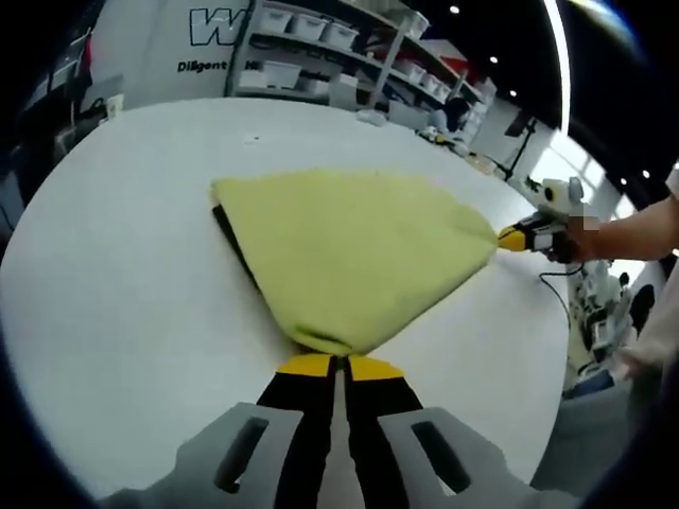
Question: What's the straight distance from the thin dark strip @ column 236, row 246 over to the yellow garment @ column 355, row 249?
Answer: approx. 96 millimeters

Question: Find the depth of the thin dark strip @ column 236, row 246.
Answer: approx. 161 millimeters

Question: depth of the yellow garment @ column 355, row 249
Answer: approx. 184 millimeters

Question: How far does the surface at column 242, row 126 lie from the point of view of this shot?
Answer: approx. 378 millimeters

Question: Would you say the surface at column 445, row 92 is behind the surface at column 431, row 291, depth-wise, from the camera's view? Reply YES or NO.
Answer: YES

